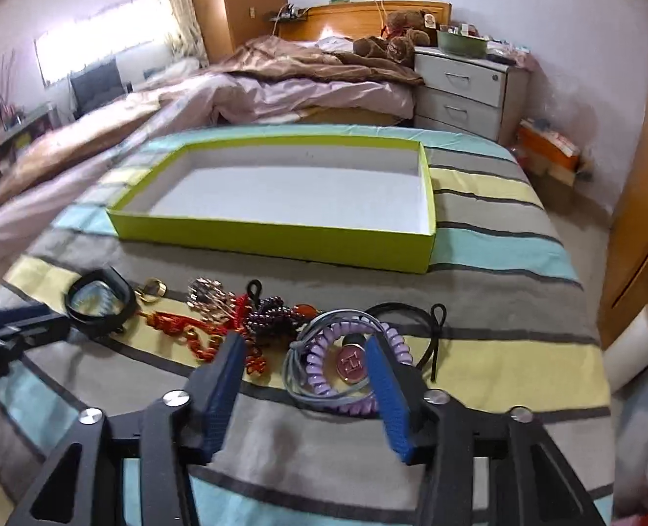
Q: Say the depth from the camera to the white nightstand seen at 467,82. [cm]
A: approx. 88.3 cm
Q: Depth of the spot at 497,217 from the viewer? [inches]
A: approx. 9.2 in
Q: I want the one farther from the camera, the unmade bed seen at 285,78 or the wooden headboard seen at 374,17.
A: the wooden headboard
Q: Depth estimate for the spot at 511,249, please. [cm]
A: approx. 20.4 cm
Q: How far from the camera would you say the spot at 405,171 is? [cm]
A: approx. 29.1 cm
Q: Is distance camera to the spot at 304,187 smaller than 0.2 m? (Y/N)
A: N
